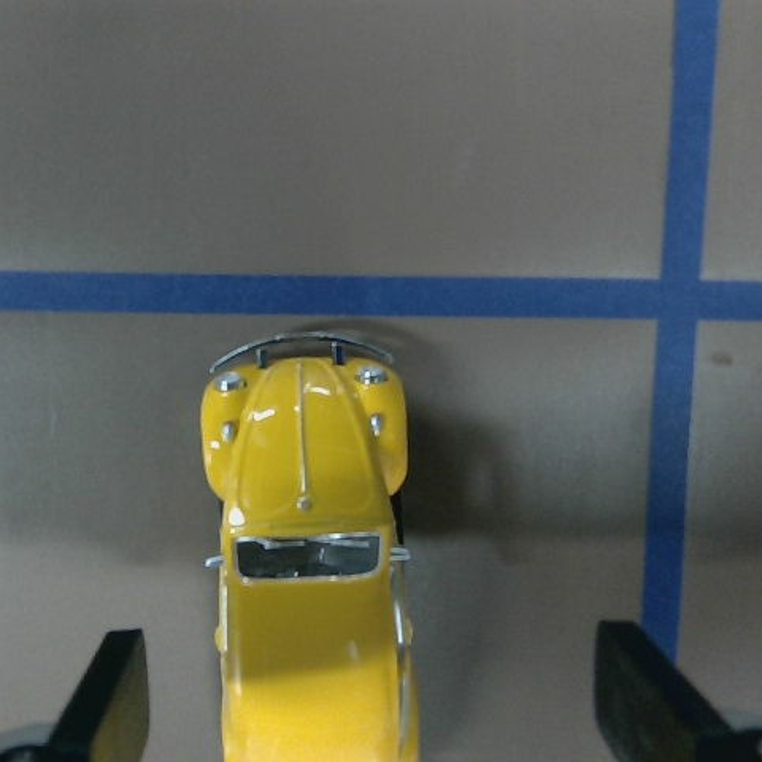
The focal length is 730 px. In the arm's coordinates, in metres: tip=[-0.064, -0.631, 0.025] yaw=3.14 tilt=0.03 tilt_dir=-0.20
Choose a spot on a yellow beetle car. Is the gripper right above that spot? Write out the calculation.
Yellow beetle car: pixel (313, 588)
Spot straight below the gripper: (364, 647)
Offset right in the image ≈ -0.011 m
Offset up in the image ≈ 0.015 m
Image right, in the arm's axes = (cos(yaw), sin(yaw)) = (cos(3.14), sin(3.14)) = (-1.000, 0.002)
Image up, in the arm's axes = (-sin(yaw), cos(yaw)) = (-0.002, -1.000)
Move = offset right × image right + offset up × image up = -0.011 × (-1.000, 0.002) + 0.015 × (-0.002, -1.000) = (0.011, -0.015) m
New position = tip + move = (-0.064, -0.631) + (0.011, -0.015) = (-0.053, -0.646) m
Distance to move = √(0.011² + (-0.015)²) = 0.019 m
Lined up (within 0.02 m)? 0.019 < 0.02, so yes
